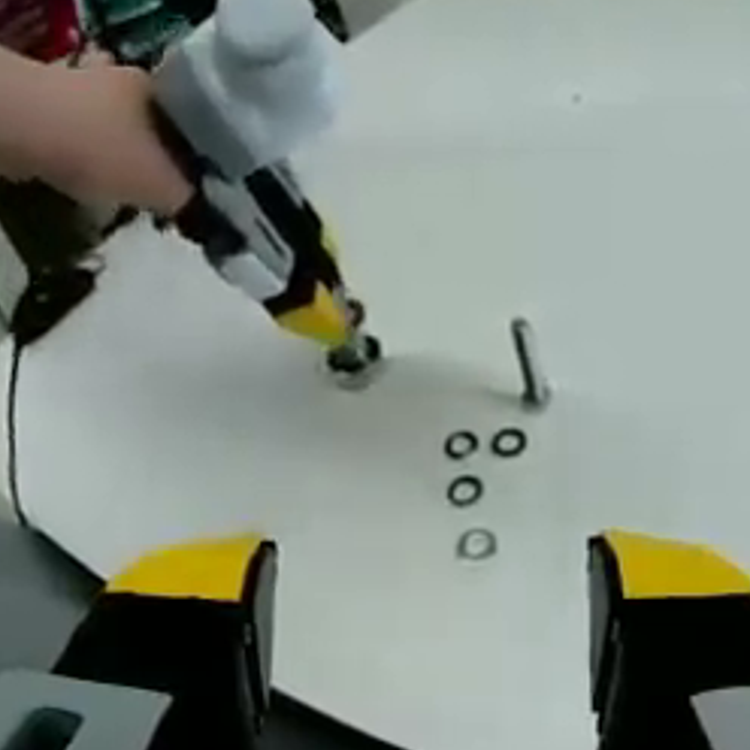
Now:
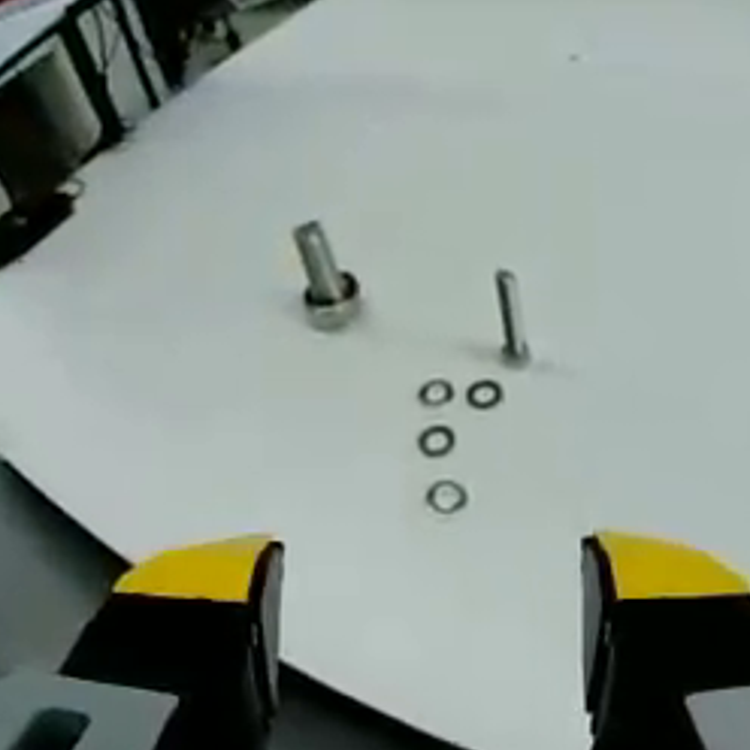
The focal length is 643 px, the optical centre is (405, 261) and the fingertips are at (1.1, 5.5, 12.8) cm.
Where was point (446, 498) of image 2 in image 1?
[476, 546]
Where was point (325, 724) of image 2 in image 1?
out of view
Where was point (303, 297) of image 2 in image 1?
[328, 360]
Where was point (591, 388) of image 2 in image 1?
[612, 425]
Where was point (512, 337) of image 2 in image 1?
[531, 383]
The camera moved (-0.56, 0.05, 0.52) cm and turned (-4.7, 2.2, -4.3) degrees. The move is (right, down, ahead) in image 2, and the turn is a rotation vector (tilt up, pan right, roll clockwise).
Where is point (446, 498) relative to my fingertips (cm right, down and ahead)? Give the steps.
Same point in image 1: (476, 546)
Lens distortion: too large to triangulate
Depth ≈ 28.2 cm
Right of the camera ≈ 1.9 cm
Down from the camera ≈ 11.0 cm
Offset = (right, down, depth) − fingertips = (1.9, 11.0, 28.2) − (1.1, 5.5, 12.8) = (0.8, 5.5, 15.4) cm
Would the fingertips close on that exact spot? no
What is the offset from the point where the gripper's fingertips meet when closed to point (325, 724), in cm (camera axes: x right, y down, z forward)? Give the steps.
Same point in image 1: out of view, so can't triangulate
Depth ≈ 21.5 cm
Right of the camera ≈ -3.4 cm
Down from the camera ≈ 19.3 cm
Offset = (right, down, depth) − fingertips = (-3.4, 19.3, 21.5) − (1.1, 5.5, 12.8) = (-4.5, 13.8, 8.7) cm
Would the fingertips close on that exact spot? no
